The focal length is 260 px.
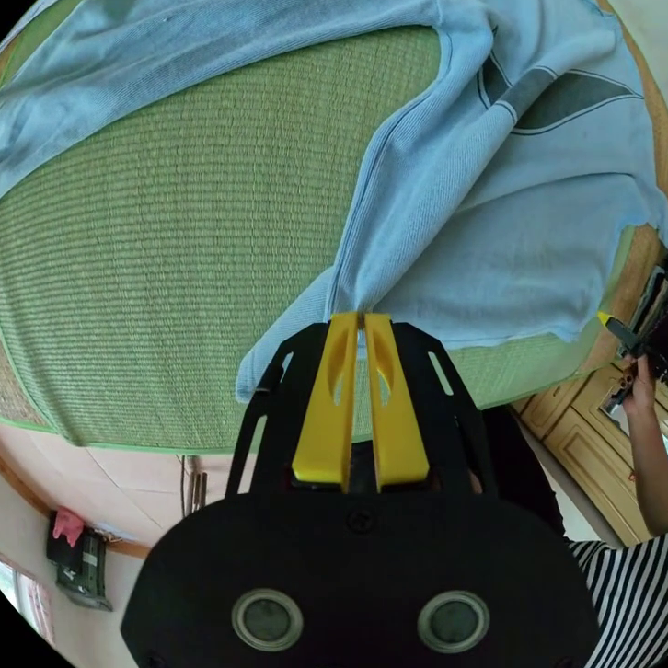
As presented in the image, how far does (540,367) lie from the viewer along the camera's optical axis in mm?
431

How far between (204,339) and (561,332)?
1.767ft

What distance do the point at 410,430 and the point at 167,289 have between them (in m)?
0.23

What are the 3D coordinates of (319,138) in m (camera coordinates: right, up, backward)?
(-0.015, 0.156, -0.172)

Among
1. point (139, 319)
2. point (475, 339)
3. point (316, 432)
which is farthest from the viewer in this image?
point (475, 339)

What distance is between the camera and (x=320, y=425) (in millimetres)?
75

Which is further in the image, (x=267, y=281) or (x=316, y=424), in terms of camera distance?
(x=267, y=281)

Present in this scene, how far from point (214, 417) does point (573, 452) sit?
1956 millimetres

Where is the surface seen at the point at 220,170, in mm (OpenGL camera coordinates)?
(-93, 126, -170)

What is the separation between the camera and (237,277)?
0.22 metres

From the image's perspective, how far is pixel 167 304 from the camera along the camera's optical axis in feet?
0.71

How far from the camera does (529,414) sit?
150.1 cm

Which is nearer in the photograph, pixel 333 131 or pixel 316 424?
pixel 316 424

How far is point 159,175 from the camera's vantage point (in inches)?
6.22

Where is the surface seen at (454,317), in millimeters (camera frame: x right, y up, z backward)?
(141, 18, -281)

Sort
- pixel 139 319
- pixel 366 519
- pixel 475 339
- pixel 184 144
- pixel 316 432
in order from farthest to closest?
pixel 475 339
pixel 139 319
pixel 184 144
pixel 316 432
pixel 366 519

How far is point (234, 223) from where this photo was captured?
0.20 metres

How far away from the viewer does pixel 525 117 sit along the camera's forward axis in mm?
162

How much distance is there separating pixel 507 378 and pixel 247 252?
46.9 cm

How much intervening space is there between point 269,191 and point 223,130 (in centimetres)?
6.4

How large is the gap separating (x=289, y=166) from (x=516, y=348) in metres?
0.42

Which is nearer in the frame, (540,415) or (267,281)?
(267,281)

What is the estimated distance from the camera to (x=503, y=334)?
0.31 m
